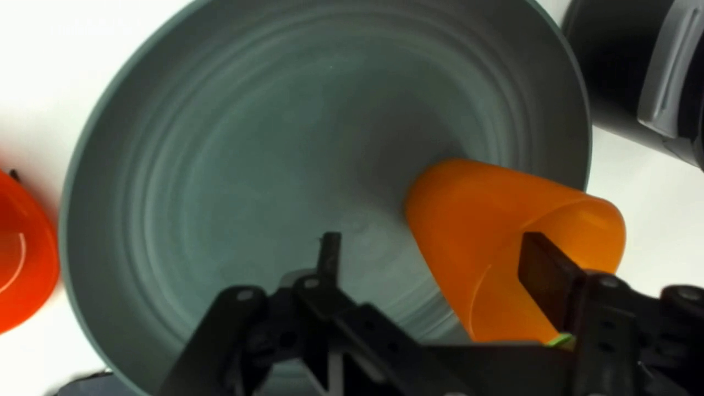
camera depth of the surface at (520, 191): 0.17 metres.
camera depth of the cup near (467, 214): 0.18 metres.
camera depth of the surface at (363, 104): 0.19 metres.
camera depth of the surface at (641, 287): 0.37 metres.
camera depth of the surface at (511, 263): 0.20 metres.
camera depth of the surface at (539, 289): 0.15 metres.
